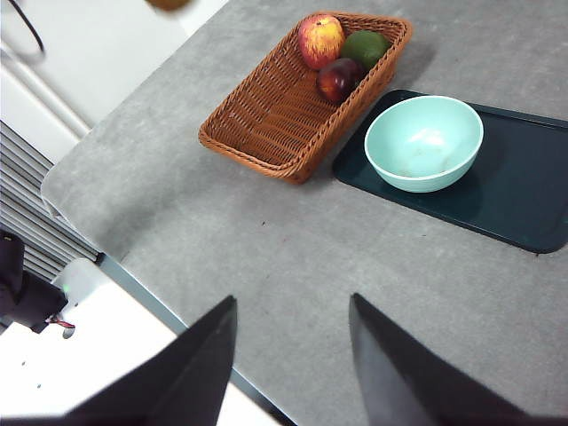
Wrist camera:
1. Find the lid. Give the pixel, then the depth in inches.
I can't tell, because I don't see any lid.
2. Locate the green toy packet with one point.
I can't see the green toy packet here.
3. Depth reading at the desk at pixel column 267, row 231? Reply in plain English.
The image puts the desk at pixel column 267, row 231 at a depth of 19.7 inches.
